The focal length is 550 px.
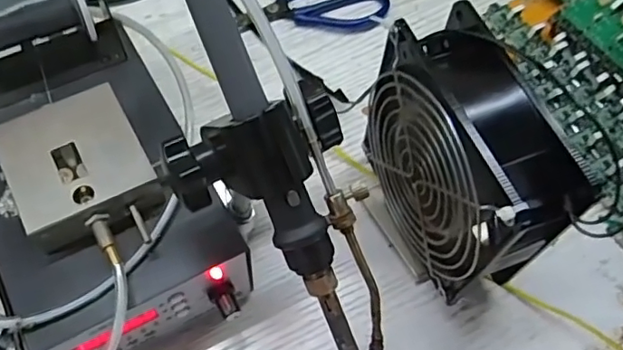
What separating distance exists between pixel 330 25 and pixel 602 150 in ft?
0.699

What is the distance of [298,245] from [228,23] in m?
0.085

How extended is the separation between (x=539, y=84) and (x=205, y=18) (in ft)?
0.958

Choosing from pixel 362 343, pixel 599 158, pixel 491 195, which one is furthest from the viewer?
pixel 599 158

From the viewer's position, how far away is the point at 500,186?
23.2cm

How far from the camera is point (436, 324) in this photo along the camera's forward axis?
0.328 m

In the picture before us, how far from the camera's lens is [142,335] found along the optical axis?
0.939 feet

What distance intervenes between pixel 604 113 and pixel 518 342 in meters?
0.182

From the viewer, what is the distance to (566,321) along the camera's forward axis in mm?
333

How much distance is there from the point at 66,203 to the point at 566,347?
0.287 m

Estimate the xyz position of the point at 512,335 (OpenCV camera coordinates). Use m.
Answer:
(0.118, 0.096, 0.328)

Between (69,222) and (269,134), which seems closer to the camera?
(269,134)

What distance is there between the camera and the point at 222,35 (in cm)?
19.8

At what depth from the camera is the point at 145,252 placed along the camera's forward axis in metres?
0.267

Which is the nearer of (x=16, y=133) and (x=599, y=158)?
(x=16, y=133)

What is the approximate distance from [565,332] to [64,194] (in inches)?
11.40

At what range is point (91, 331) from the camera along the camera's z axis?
248 mm

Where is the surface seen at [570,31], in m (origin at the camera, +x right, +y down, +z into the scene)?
(0.189, -0.104, 0.426)

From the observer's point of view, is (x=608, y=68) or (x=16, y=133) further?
(x=608, y=68)

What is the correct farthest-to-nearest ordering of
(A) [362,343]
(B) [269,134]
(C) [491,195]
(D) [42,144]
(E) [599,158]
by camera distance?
(E) [599,158] > (A) [362,343] > (D) [42,144] > (C) [491,195] > (B) [269,134]

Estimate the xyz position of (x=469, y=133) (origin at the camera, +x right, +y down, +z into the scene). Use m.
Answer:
(0.067, -0.017, 0.244)

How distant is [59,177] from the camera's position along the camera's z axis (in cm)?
25.9

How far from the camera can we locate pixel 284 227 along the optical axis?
0.209 metres
